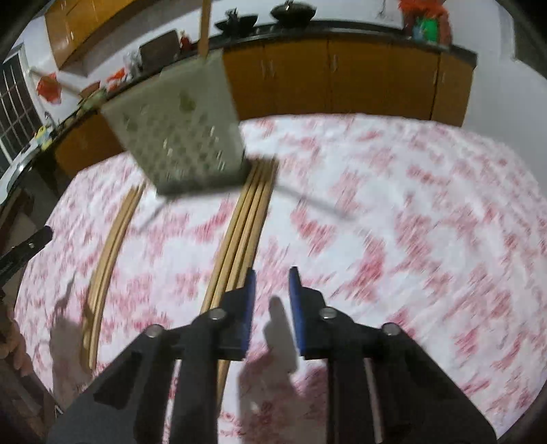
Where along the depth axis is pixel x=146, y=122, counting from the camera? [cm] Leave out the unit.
16.1
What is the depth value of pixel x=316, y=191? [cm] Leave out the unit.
21.1
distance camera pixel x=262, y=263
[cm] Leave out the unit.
17.0
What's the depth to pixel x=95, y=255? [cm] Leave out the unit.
20.7
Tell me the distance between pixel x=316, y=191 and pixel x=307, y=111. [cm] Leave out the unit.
127.7
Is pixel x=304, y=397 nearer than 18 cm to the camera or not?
Yes.
